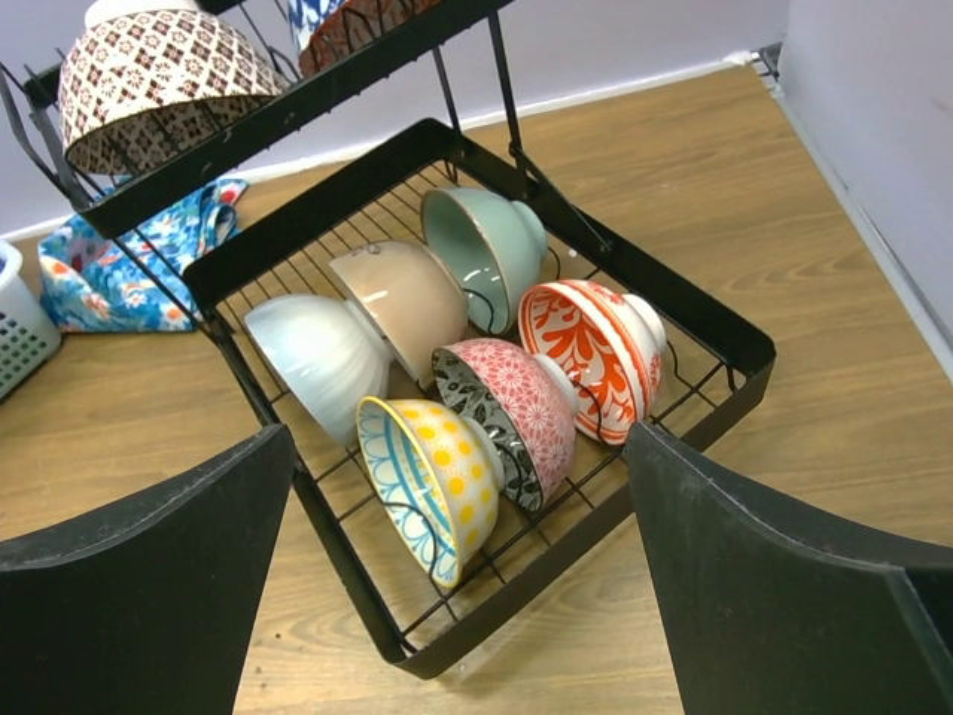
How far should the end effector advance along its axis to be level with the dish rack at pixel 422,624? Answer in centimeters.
Looks like 2.9 centimeters.

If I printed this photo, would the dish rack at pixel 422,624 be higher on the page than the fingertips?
No.

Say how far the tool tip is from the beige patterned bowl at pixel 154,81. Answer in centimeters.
Distance is 21.6 centimeters.

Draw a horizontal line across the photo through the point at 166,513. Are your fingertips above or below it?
In the photo, the fingertips are above the point at 166,513.

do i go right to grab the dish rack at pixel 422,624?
no

